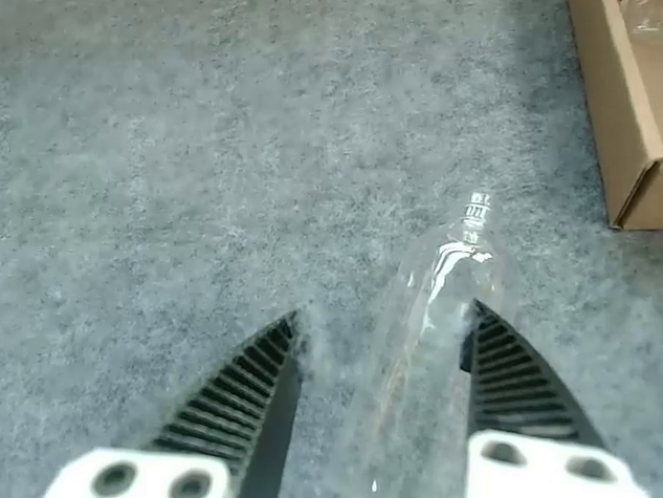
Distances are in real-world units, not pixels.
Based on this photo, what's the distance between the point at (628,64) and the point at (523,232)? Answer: I get 69 mm.
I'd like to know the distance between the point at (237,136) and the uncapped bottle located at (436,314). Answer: Looks like 140 mm.
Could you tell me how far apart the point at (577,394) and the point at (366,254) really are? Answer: About 92 mm.
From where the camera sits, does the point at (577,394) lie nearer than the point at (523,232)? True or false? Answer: True
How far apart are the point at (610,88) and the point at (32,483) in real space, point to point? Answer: About 268 mm apart.
